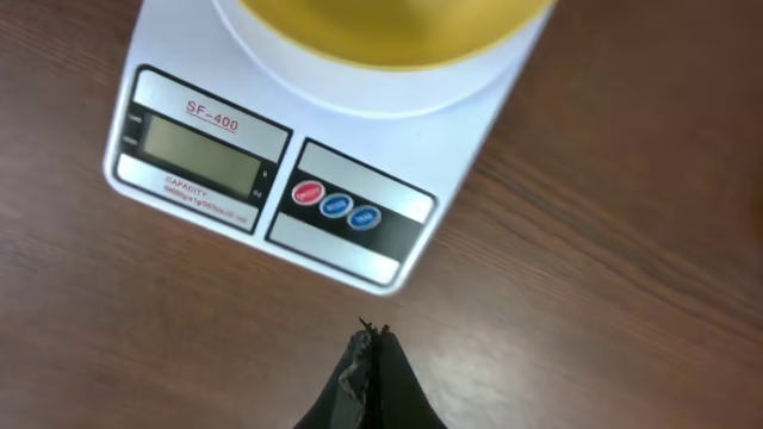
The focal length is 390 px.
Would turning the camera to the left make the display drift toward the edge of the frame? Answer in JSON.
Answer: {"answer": "no"}
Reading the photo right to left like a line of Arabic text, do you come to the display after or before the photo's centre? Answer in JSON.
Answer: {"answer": "after"}
